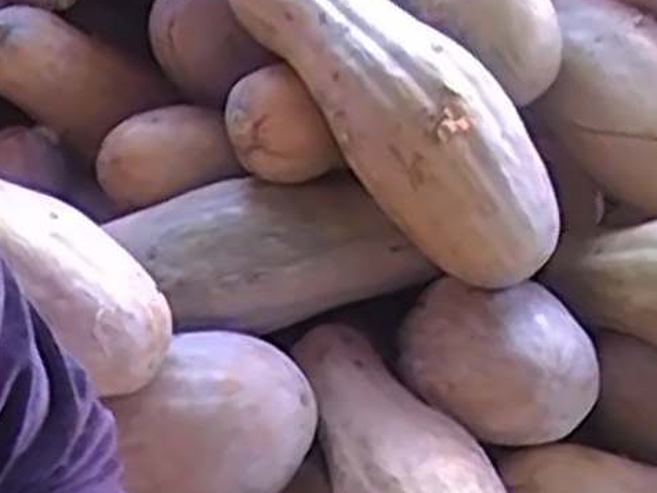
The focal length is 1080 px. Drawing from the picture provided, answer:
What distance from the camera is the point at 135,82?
1.067 metres

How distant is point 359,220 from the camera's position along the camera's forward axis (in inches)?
37.10

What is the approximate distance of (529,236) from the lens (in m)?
0.843

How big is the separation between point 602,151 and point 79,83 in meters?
0.496

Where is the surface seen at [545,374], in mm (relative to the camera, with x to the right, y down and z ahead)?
(166, 98, 819)

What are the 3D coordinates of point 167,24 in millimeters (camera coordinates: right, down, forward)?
(-155, -214, 1037)

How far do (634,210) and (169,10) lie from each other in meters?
0.474

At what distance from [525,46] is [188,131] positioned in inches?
12.83

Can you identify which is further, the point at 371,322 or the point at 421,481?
the point at 371,322

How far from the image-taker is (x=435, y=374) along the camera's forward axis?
88.9 centimetres

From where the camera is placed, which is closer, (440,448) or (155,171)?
(440,448)

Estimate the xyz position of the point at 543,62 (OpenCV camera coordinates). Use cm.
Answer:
(18.0, -15.4, 89.9)

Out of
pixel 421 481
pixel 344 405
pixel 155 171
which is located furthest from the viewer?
pixel 155 171

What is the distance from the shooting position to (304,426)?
87.0 cm

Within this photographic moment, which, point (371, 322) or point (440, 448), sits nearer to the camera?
point (440, 448)

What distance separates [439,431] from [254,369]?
6.18 inches

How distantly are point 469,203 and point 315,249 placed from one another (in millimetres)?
177

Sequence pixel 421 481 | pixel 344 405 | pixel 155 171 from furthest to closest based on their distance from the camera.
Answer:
pixel 155 171, pixel 344 405, pixel 421 481

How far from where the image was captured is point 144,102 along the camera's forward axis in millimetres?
1062

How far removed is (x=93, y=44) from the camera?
1.049 metres

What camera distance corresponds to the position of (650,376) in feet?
3.021

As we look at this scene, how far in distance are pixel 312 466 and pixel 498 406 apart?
184 mm

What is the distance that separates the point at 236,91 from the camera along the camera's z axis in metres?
0.959
